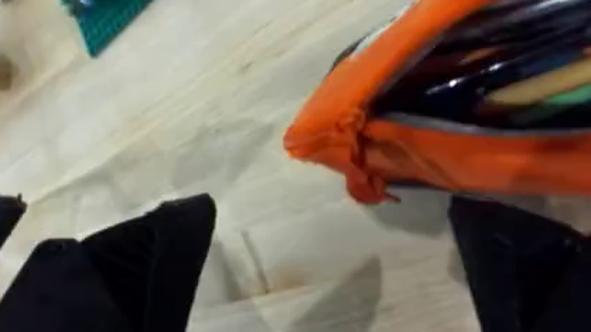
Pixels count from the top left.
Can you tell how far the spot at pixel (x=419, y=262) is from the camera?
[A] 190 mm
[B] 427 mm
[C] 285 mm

C

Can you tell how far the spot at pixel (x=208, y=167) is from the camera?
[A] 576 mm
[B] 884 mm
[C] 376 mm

C

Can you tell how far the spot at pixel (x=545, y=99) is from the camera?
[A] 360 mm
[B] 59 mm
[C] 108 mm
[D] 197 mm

D

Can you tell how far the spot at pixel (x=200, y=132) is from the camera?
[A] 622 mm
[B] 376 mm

B

